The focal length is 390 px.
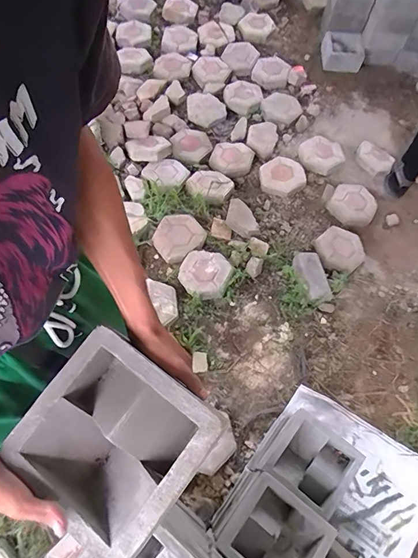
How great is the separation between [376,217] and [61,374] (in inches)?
66.57

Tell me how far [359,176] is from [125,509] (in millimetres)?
1830

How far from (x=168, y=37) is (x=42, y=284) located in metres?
2.211

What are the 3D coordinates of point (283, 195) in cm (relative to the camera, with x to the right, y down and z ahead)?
(33.4, -37.5, 177.6)

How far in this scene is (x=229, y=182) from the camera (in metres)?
1.749

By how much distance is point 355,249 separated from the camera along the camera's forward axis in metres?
1.687

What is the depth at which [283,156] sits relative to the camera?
1.842 metres

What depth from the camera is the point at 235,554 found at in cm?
89.8

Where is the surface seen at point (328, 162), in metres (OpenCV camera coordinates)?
(0.563, -0.550, 1.879)

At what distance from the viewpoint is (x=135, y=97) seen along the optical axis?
194.6 cm

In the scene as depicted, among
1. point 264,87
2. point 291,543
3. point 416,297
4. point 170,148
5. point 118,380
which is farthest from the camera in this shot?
point 264,87

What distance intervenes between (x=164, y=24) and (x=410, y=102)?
4.588ft

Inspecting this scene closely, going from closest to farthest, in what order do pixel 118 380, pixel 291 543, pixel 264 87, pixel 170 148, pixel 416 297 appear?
1. pixel 118 380
2. pixel 291 543
3. pixel 416 297
4. pixel 170 148
5. pixel 264 87

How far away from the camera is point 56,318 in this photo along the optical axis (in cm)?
48.1

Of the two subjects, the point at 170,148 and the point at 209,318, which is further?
the point at 170,148

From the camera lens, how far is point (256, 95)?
6.679 ft

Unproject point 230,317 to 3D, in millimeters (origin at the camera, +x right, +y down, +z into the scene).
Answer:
(81, 145, 1475)

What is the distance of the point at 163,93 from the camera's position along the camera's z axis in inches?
78.67

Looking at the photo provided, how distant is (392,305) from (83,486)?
4.700ft

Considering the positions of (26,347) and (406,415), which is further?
(406,415)

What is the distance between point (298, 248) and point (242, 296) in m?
0.356

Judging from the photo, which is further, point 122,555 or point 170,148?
point 170,148

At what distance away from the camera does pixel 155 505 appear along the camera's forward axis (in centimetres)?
42.6
